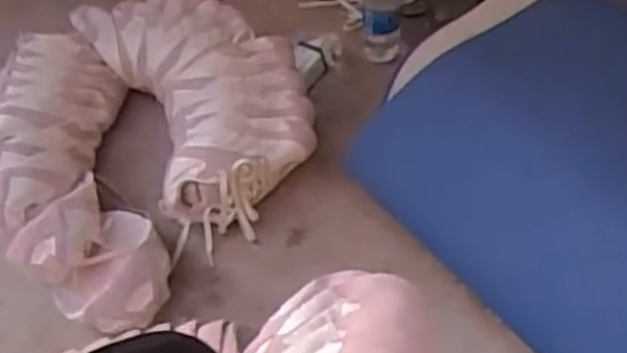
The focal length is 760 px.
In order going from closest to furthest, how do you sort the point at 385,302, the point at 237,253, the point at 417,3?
the point at 385,302 < the point at 237,253 < the point at 417,3

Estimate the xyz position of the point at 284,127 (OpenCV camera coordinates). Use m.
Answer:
(-0.038, -0.065, 1.017)

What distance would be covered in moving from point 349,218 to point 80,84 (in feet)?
1.45

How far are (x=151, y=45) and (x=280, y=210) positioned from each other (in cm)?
31.3

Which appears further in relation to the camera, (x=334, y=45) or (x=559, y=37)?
(x=334, y=45)

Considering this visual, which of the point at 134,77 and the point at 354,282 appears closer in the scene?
the point at 354,282

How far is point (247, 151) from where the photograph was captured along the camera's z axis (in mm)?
984

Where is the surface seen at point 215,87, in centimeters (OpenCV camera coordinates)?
(-13.5, -12.3, 104.9)

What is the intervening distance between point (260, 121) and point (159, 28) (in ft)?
0.73

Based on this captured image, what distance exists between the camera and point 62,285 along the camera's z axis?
3.163 ft

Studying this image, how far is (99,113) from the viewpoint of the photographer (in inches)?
44.16

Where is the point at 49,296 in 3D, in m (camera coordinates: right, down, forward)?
(-0.335, 0.152, 0.968)

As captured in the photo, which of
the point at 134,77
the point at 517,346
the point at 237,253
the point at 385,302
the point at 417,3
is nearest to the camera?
the point at 385,302

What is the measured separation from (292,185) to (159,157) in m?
0.20

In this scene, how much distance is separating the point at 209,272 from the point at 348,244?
7.38 inches

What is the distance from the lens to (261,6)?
1328mm

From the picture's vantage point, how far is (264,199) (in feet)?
3.42

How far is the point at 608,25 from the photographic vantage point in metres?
0.93

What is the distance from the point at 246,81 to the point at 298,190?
6.50 inches

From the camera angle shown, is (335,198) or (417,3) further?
(417,3)

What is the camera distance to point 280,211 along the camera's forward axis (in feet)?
3.41

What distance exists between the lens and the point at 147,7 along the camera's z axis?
1.18 meters

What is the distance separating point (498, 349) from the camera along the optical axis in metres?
0.92
